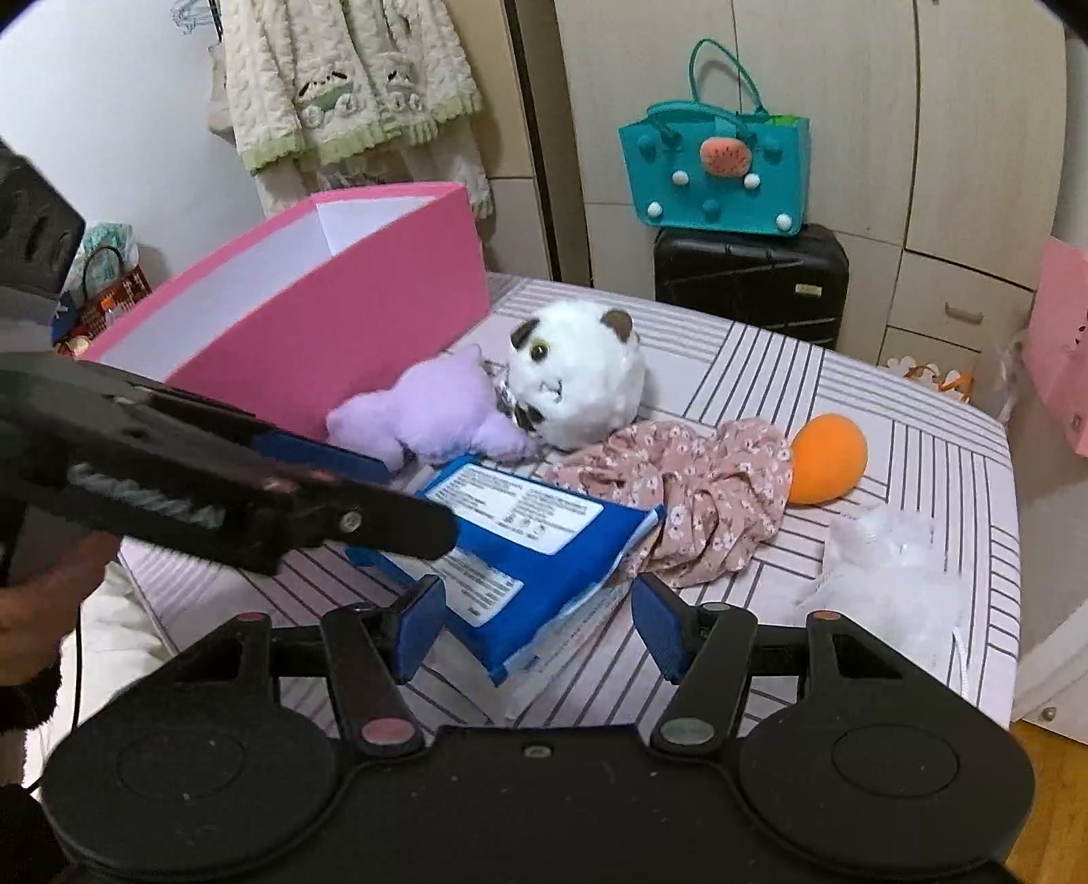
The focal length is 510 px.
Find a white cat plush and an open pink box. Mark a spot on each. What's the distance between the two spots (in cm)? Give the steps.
White cat plush: at (577, 380), depth ≈ 23.0 cm
Open pink box: at (327, 319), depth ≈ 26.6 cm
Offset in the image plane ≈ 14.6 cm
Depth offset = 26.6 − 23.0 = 3.6 cm
Distance = √(offset in the image plane² + depth offset²) = √(14.6² + 3.6²) = 15.0 cm
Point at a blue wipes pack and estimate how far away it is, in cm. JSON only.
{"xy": [538, 545], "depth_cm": 18.5}
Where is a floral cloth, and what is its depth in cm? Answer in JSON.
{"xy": [687, 483], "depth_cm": 19.6}
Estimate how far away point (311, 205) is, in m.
0.410
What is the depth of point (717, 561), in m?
0.190
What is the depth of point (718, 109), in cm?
55.1
